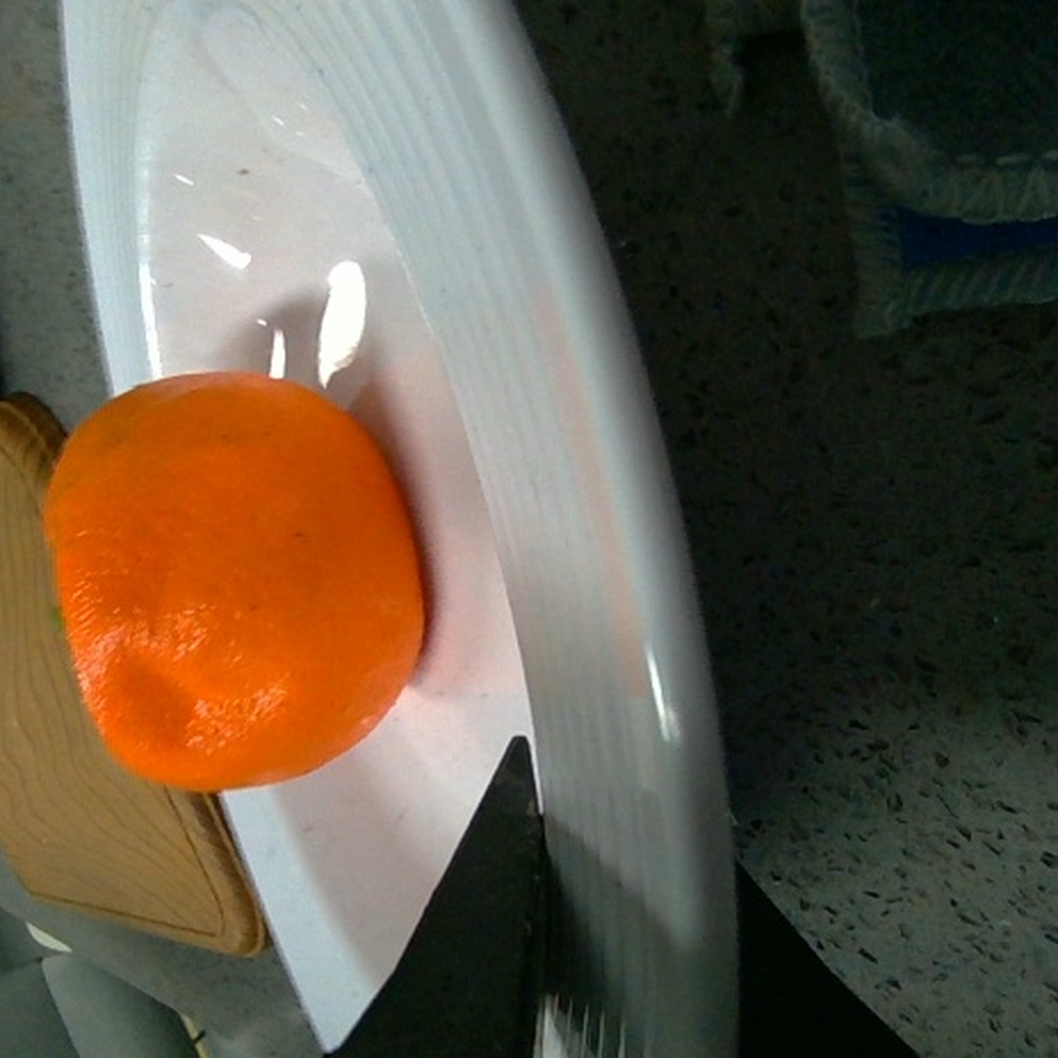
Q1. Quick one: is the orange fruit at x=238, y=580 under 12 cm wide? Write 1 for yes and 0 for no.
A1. 1

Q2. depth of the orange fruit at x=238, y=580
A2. Around 13.1 cm.

